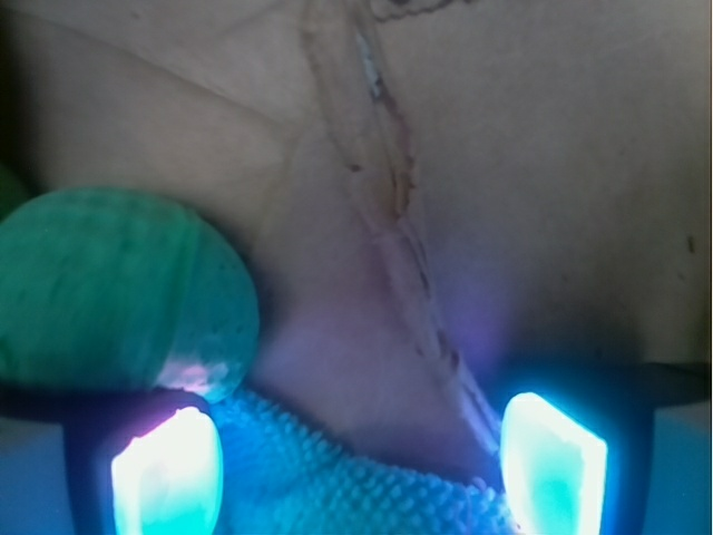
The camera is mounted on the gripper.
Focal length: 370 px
Prompt: So how far away from us is the spot at pixel (x=235, y=166) in this picture?
Response: 66 millimetres

Prompt: Distance from the spot at pixel (x=668, y=152) to the spot at pixel (x=488, y=300)?
Response: 43 millimetres

Prompt: please estimate depth for the spot at pixel (x=668, y=152)
Response: 61 millimetres

Prompt: Along the viewing direction, how far away is the spot at pixel (x=488, y=300)?
Response: 71 millimetres

Prompt: Along the viewing direction, how far away is the spot at pixel (x=524, y=223)?
Response: 66 millimetres

